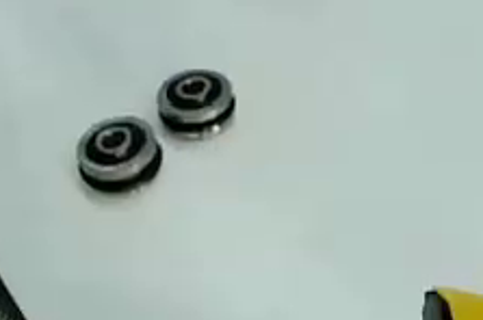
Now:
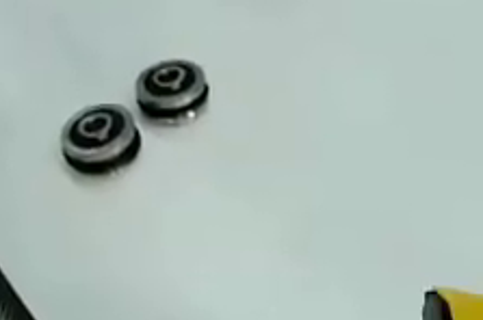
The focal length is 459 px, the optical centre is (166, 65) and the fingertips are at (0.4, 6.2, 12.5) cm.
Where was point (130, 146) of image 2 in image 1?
[151, 163]
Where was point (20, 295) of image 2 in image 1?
[23, 312]
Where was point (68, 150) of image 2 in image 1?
[84, 166]
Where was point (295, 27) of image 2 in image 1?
[320, 32]
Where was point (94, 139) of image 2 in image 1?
[112, 156]
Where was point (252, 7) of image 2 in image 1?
[276, 11]
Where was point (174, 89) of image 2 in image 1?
[199, 102]
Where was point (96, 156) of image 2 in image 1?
[114, 174]
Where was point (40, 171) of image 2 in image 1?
[54, 185]
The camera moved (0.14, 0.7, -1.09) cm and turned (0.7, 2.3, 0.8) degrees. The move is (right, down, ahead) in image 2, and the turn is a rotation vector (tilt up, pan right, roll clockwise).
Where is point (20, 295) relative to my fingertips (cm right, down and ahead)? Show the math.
Match in image 1: (23, 312)
Lens distortion: too large to triangulate
Depth ≈ 18.3 cm
Right of the camera ≈ -6.6 cm
Down from the camera ≈ 10.5 cm
Offset = (right, down, depth) − fingertips = (-6.6, 10.5, 18.3) − (0.4, 6.2, 12.5) = (-7.0, 4.3, 5.8) cm
Would the fingertips close on that exact spot? no
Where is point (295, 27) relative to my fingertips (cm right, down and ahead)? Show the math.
Match in image 1: (320, 32)
Lens distortion: small
Without the rotation = (320, 32) rotated by (-0.7, -2.3, -0.8) degrees = (299, 36)
Disparity in y = 36 − 27 = 9 px, too small to triangulate
Depth ≈ 31.3 cm
Right of the camera ≈ 9.1 cm
Down from the camera ≈ -2.7 cm
Offset = (right, down, depth) − fingertips = (9.1, -2.7, 31.3) − (0.4, 6.2, 12.5) = (8.7, -8.9, 18.8) cm
Would the fingertips close on that exact spot? no
